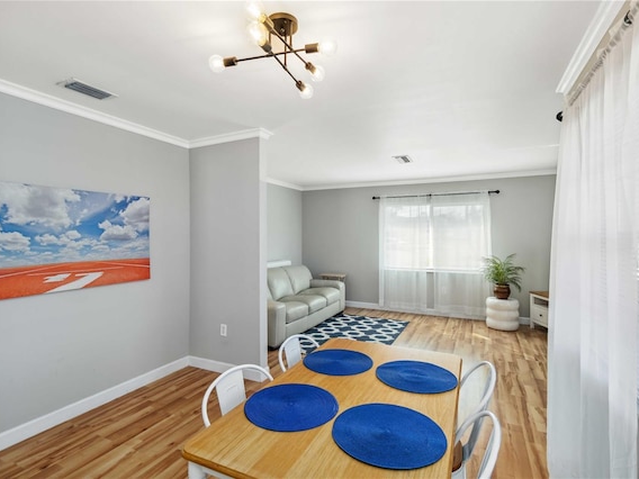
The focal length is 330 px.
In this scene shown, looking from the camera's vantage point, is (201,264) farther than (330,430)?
Yes

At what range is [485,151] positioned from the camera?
403 cm

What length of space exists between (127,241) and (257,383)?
178 centimetres

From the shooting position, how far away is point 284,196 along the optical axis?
6.40 meters

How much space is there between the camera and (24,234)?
7.54 feet

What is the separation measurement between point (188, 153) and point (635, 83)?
3.54 metres

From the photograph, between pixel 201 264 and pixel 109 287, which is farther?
pixel 201 264

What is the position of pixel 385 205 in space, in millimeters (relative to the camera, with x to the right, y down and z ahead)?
(1247, -650, 6301)

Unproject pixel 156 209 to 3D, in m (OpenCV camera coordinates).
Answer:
(-1.60, -0.29, 3.26)

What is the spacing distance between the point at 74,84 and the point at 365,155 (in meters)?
3.01

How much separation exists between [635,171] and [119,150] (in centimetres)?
345

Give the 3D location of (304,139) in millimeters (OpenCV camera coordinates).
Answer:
(-162, -1063, 3548)

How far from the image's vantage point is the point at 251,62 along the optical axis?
198 cm

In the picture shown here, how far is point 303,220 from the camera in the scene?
278 inches

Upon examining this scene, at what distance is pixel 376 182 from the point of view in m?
6.31

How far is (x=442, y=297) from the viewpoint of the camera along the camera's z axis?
5.91m

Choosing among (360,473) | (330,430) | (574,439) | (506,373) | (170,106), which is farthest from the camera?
(506,373)

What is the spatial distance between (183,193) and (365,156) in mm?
2259

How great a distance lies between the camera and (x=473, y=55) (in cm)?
190

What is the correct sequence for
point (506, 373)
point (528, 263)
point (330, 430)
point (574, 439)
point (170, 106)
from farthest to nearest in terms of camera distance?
point (528, 263) → point (506, 373) → point (170, 106) → point (574, 439) → point (330, 430)

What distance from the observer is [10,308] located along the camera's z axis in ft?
7.45

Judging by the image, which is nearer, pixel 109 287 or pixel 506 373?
pixel 109 287

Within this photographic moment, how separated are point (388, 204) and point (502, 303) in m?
2.52
